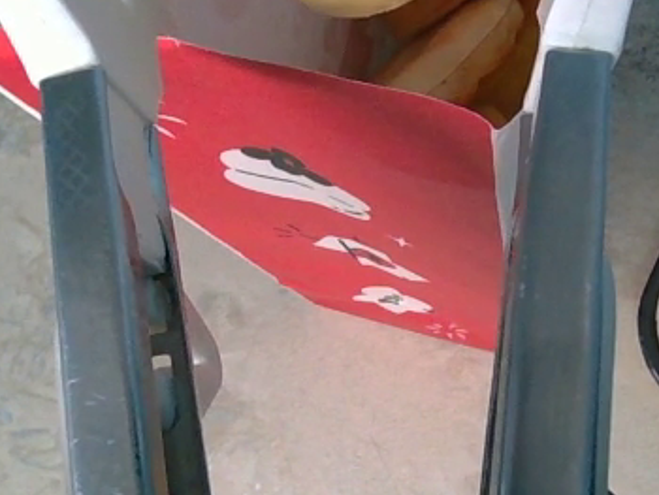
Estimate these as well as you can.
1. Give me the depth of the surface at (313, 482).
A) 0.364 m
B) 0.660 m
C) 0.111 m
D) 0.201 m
A) 0.364 m
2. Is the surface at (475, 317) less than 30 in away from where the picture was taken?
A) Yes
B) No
A) Yes
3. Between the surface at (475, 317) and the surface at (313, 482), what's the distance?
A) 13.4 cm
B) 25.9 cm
A) 13.4 cm
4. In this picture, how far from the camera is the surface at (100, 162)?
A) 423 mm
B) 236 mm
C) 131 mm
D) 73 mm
D) 73 mm
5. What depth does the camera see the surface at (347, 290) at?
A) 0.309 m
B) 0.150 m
A) 0.309 m
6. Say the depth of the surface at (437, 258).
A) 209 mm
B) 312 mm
A) 209 mm
